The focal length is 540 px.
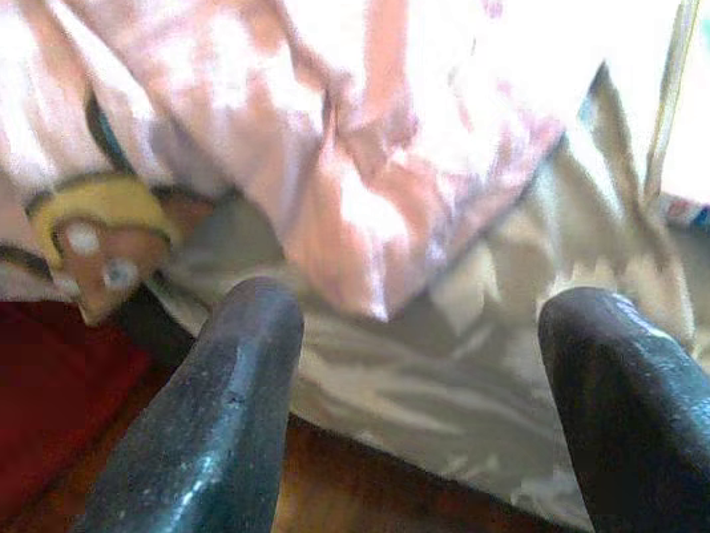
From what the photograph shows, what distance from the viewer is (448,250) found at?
202mm

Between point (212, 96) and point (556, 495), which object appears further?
point (556, 495)

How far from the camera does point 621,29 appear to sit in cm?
21.4

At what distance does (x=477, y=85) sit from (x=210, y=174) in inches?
4.11

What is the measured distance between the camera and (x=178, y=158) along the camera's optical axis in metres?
0.197

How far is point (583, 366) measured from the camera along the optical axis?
0.270 ft

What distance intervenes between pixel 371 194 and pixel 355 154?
0.050 ft

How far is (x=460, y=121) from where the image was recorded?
0.194 m

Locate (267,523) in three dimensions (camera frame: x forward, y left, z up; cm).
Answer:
(7.3, 1.2, -3.5)

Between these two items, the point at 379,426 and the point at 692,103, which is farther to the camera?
the point at 379,426

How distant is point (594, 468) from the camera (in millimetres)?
78

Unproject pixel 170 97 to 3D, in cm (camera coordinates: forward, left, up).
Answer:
(18.9, 6.3, 5.8)

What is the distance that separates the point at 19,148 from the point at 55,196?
1.9 centimetres

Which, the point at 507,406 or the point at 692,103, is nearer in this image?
the point at 692,103

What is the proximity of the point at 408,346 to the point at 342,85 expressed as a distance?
0.123m

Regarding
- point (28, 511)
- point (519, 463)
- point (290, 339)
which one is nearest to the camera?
point (290, 339)

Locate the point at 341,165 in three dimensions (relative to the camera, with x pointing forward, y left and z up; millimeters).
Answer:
(195, 5, 36)

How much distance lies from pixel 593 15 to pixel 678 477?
208 millimetres

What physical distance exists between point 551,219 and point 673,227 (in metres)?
0.045

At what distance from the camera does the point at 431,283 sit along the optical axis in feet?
0.711

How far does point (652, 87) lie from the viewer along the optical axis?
0.210 metres

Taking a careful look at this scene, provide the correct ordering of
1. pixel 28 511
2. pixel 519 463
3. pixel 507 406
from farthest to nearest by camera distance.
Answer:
1. pixel 28 511
2. pixel 519 463
3. pixel 507 406

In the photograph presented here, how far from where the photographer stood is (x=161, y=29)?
18.9cm
